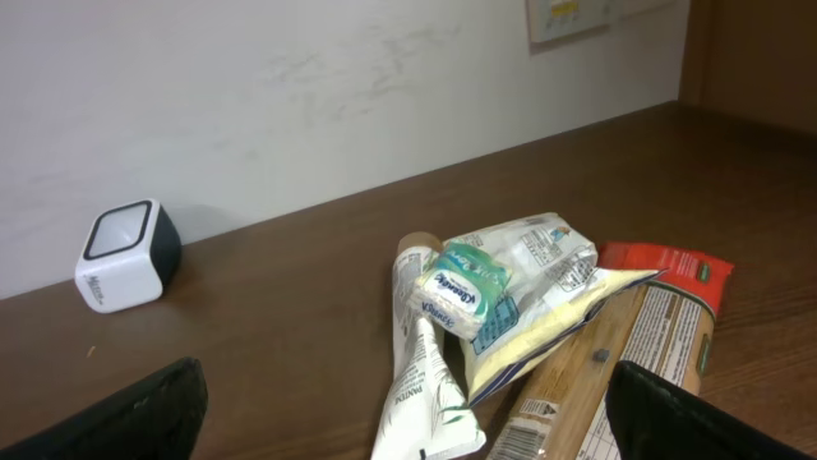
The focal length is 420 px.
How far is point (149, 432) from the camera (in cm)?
7.5
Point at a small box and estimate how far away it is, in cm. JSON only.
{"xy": [132, 253], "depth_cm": 47.4}
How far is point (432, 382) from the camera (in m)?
0.24
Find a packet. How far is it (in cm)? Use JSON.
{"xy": [457, 289], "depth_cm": 26.6}
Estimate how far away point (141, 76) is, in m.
0.50
